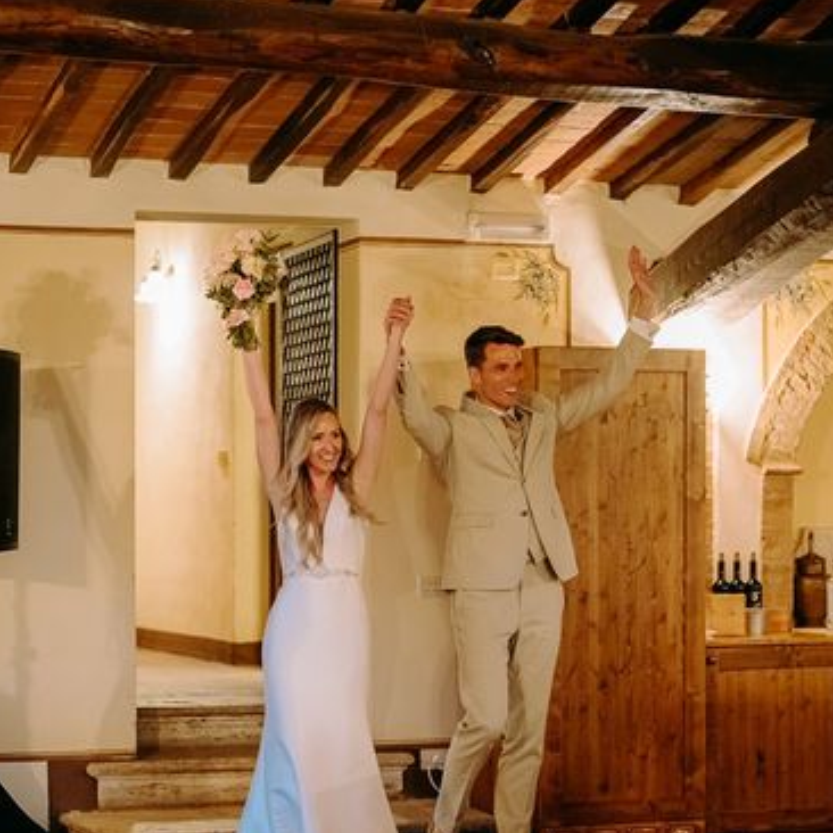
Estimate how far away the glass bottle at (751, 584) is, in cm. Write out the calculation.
Edge pixels: (750, 554), (754, 608)
True span ≈ 22.9 cm
Apparent span = √((754 - 750)² + (608 - 554)²) = 54 px
Focal length ≈ 1990 px
Depth = focal length × true span / apparent span = 1990 × 22.9 / 54 = 843.9 cm
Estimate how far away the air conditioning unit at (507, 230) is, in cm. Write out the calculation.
Edge pixels: (468, 227), (548, 229)
True span ≈ 33.0 cm
Apparent span = √((548 - 468)² + (229 - 227)²) = 80 px
Depth = focal length × true span / apparent span = 1990 × 33.0 / 80 = 820.9 cm
